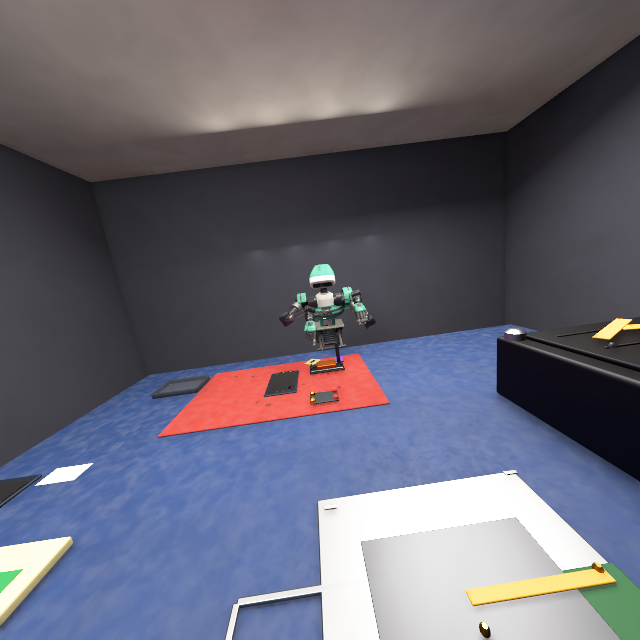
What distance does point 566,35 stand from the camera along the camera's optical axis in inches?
62.33

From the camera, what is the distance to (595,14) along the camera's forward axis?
1.461 meters

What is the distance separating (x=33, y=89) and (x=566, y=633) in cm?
303.3

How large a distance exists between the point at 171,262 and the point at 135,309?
2.416 ft

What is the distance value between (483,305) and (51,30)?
13.459 ft

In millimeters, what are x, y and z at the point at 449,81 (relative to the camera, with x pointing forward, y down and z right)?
(1858, -1830, 994)

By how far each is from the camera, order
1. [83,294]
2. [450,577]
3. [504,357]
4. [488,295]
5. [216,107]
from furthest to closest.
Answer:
[488,295], [83,294], [216,107], [504,357], [450,577]

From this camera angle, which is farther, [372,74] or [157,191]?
[157,191]

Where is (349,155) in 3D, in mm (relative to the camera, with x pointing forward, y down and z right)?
(2731, -1856, 333)

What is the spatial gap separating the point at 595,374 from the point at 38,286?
11.155 ft

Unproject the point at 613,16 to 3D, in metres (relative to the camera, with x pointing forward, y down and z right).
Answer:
(1.491, -1.869, 1.807)

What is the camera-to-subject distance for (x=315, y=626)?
430 millimetres

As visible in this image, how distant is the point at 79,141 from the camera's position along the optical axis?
1.979 meters

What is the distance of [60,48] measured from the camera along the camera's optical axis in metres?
1.252

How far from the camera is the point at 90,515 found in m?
0.717

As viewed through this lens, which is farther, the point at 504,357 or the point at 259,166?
the point at 259,166

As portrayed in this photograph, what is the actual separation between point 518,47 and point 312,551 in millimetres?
2922

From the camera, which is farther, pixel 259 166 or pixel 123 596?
pixel 259 166

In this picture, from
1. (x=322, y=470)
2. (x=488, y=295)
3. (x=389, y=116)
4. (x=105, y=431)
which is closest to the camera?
(x=322, y=470)

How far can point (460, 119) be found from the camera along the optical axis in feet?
7.863

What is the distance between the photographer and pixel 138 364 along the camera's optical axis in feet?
9.830

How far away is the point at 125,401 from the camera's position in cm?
149.1

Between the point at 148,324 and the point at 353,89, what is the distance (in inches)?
124.71
